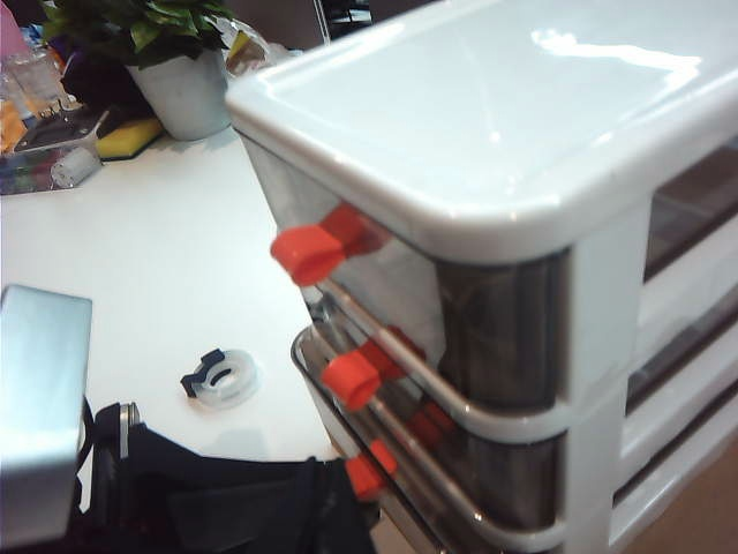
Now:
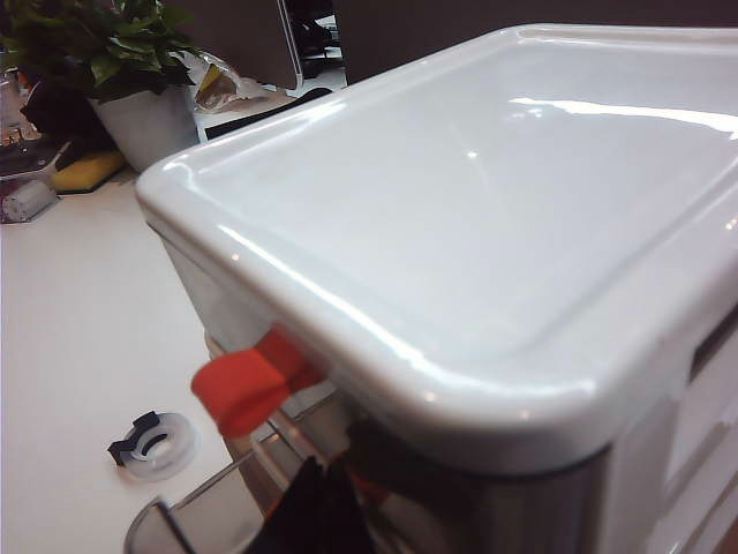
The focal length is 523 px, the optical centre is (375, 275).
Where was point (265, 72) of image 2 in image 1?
[293, 35]
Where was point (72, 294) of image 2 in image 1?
[127, 251]
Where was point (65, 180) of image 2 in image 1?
[107, 147]
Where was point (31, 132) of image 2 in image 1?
[70, 102]
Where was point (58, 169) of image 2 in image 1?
[99, 137]
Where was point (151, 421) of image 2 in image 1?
[217, 357]
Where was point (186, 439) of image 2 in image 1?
[249, 372]
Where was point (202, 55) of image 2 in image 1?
[230, 21]
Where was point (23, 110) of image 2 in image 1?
[62, 80]
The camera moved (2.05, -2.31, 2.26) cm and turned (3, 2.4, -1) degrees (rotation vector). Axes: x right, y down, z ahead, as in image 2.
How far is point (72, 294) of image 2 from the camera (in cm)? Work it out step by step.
Same point in image 1: (127, 251)
Lens distortion: small
With the camera's turn undone = (127, 251) rotated by (-3, -2.4, 1) degrees = (100, 274)
Disparity in x = 100 - 72 = 28 px
Pixels from centre = 100 - 375 = -275 px
Depth = (focal length × move right - pixels from centre × move ahead) / disparity = (523 × 2.05 - (-275) × 2.26) / 28 = (1072.15 - (-621.5)) / 28 = 1693.65 / 28 = 60.5 cm
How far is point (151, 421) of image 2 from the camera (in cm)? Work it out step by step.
Same point in image 1: (217, 357)
Lens distortion: small
With the camera's turn undone = (217, 357) rotated by (-3, -2.4, 1) degrees = (189, 384)
Disparity in x = 189 - 151 = 38 px
Pixels from centre = 189 - 375 = -186 px
Depth = (focal length × move right - pixels from centre × move ahead) / disparity = (523 × 2.05 - (-186) × 2.26) / 38 = (1072.15 - (-420.36)) / 38 = 1492.51 / 38 = 39.3 cm
